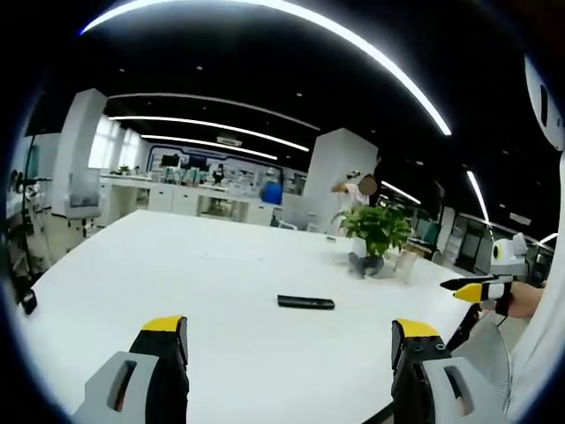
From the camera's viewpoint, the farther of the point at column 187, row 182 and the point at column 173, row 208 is the point at column 187, row 182.
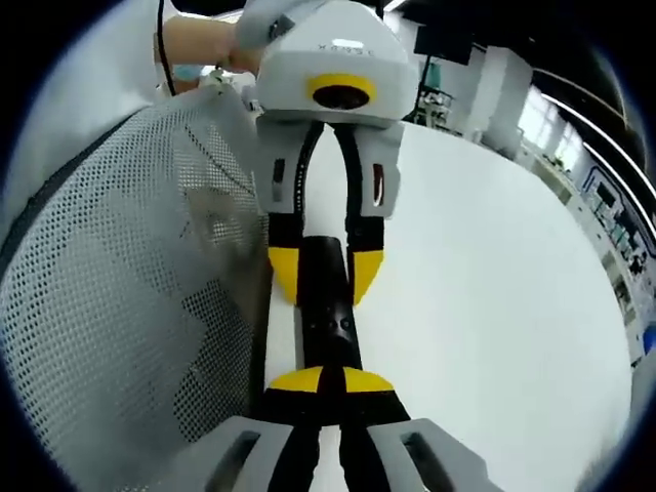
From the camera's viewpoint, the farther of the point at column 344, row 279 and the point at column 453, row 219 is the point at column 453, row 219.
